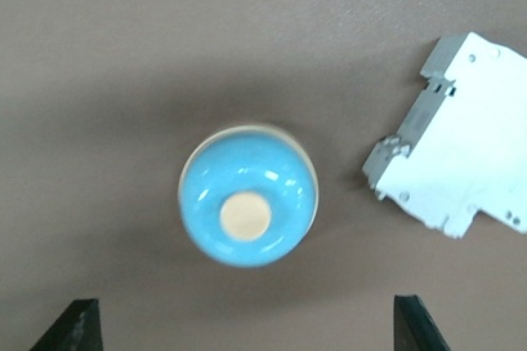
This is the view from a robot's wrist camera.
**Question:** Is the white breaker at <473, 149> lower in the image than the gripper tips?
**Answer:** No.

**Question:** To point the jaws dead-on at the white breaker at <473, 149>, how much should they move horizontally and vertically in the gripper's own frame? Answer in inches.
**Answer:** It's 3.5 inches to the right and 1.8 inches up in the gripper's frame.

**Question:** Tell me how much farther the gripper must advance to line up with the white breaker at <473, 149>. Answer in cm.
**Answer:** It's 4.1 centimeters.

